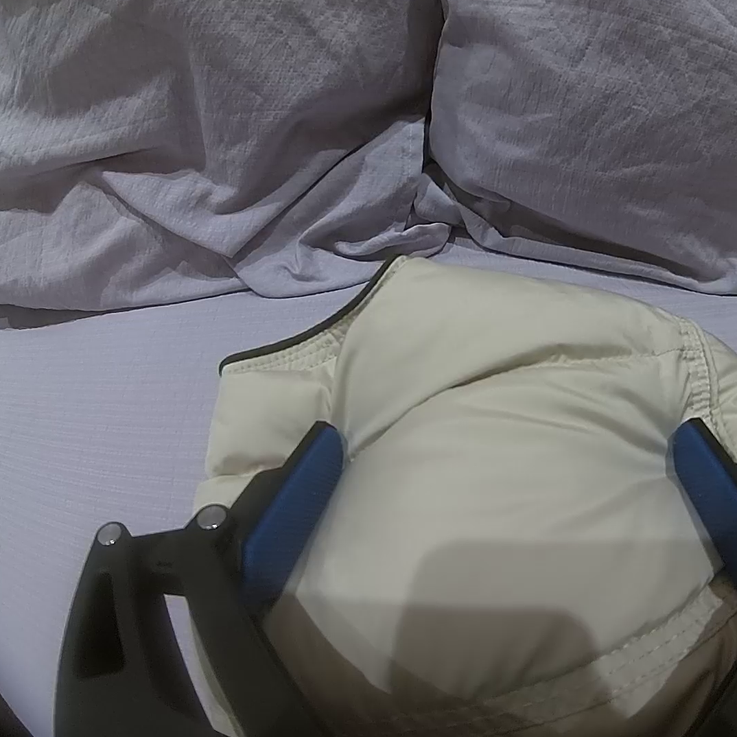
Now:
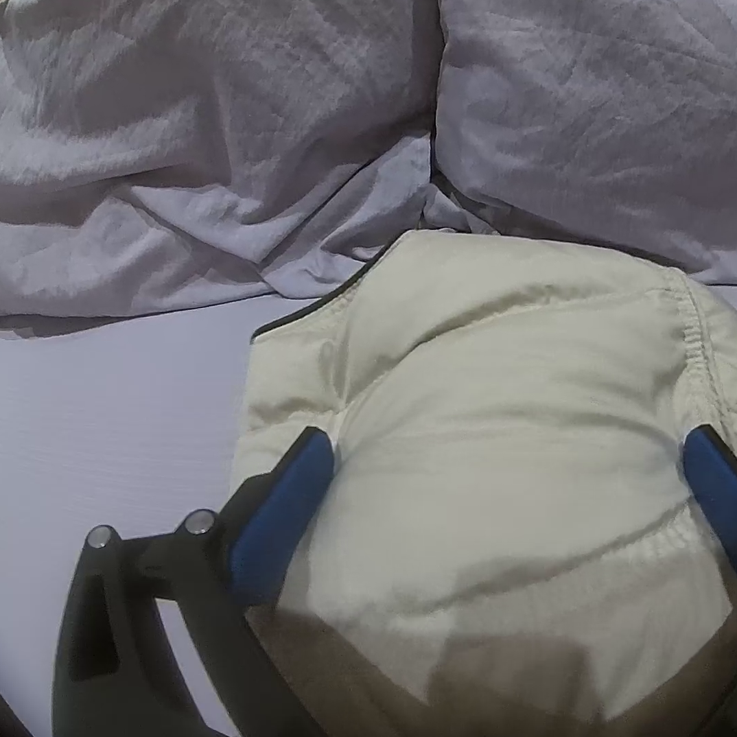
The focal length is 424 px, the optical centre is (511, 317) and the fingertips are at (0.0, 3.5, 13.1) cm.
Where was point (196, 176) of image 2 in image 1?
[169, 160]
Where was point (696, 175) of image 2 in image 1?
[714, 174]
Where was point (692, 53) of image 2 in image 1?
[718, 41]
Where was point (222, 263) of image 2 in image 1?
[194, 256]
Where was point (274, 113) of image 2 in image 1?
[252, 92]
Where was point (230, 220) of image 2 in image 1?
[202, 210]
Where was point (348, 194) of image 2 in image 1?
[332, 183]
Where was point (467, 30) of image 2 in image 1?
[469, 5]
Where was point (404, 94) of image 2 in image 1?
[397, 74]
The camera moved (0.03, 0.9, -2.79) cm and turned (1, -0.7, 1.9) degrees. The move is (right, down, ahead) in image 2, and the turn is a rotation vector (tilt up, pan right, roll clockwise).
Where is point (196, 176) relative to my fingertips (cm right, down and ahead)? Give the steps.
Match in image 1: (169, 160)
Lens distortion: too large to triangulate
Estimated depth ≈ 21.9 cm
Right of the camera ≈ -21.5 cm
Down from the camera ≈ -9.7 cm
Offset = (right, down, depth) - fingertips = (-21.5, -9.7, 21.9) - (0.0, 3.5, 13.1) = (-21.5, -13.2, 8.8) cm
Between the fingers? no
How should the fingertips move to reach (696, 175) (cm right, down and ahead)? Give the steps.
Match in image 1: (714, 174)
Lens distortion: too large to triangulate
Estimated depth ≈ 26.0 cm
Right of the camera ≈ 12.7 cm
Down from the camera ≈ -9.8 cm
Offset = (right, down, depth) - fingertips = (12.7, -9.8, 26.0) - (0.0, 3.5, 13.1) = (12.7, -13.3, 12.9) cm
Between the fingers? no
